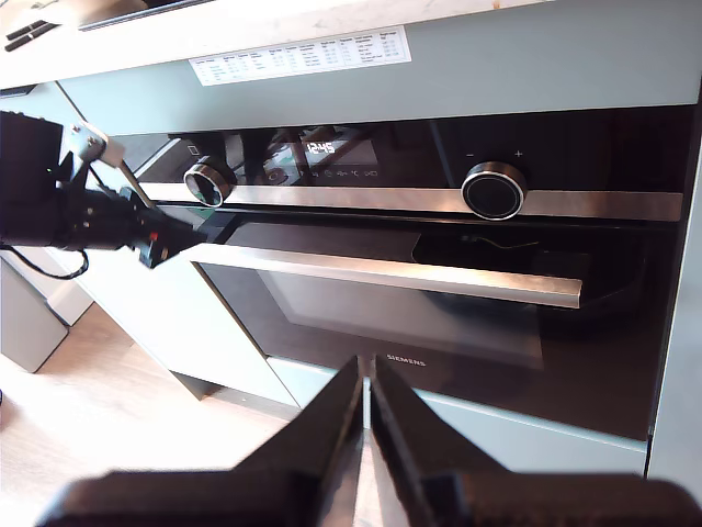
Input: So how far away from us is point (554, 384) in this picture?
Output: 53.2 centimetres
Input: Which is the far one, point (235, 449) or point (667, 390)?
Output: Point (235, 449)
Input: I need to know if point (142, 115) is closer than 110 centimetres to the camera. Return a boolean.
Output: True
